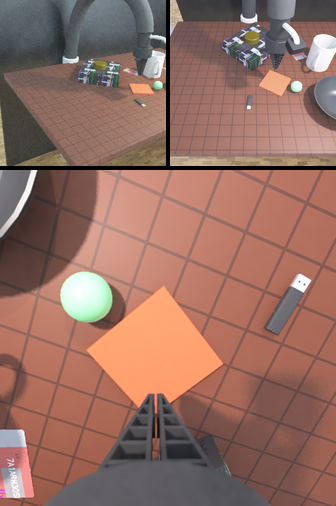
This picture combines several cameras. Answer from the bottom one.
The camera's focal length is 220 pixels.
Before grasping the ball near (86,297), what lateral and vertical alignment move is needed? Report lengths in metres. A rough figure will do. 0.05 to the left, then 0.07 up
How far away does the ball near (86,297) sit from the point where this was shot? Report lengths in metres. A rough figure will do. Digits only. 0.16
